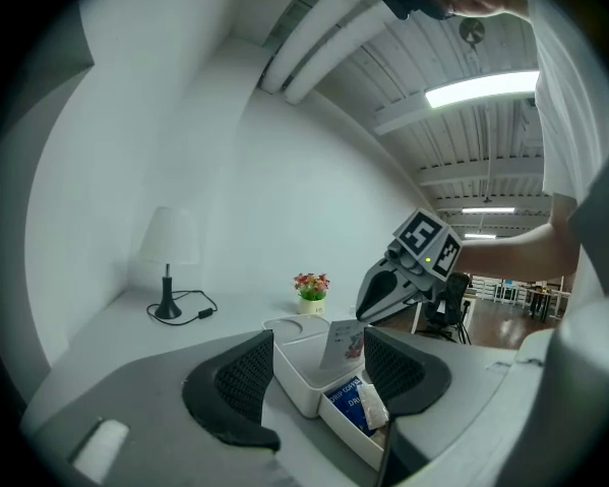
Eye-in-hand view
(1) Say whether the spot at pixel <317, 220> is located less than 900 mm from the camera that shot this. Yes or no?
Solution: No.
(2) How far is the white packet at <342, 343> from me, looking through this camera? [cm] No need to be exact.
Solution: Looks like 22 cm.
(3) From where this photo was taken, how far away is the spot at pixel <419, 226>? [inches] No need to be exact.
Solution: That's 7 in.
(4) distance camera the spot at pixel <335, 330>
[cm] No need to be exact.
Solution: 21 cm or so.
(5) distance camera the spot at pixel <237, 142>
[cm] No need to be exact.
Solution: Somewhere near 91 cm.
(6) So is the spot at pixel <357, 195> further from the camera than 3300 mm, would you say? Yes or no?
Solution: No.
